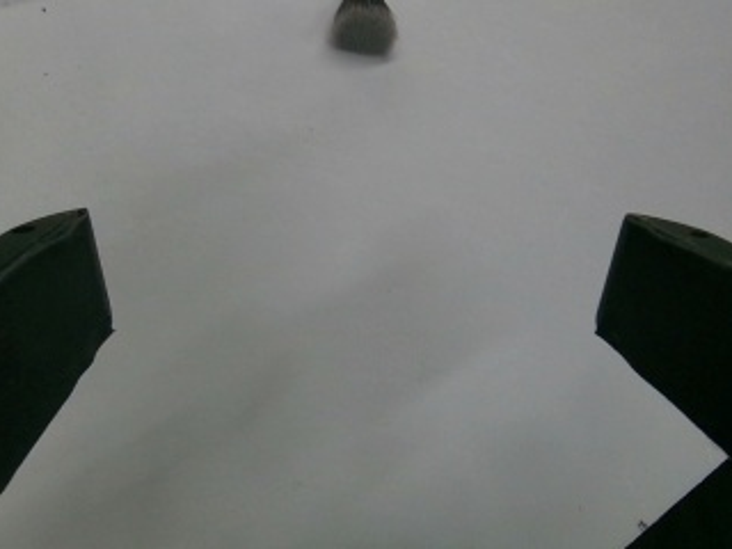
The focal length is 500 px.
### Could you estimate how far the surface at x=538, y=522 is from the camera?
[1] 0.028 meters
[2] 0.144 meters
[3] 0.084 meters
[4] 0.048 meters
2

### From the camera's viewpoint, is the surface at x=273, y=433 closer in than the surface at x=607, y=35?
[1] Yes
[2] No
1

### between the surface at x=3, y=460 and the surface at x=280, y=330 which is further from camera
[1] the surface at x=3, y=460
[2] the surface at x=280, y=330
2

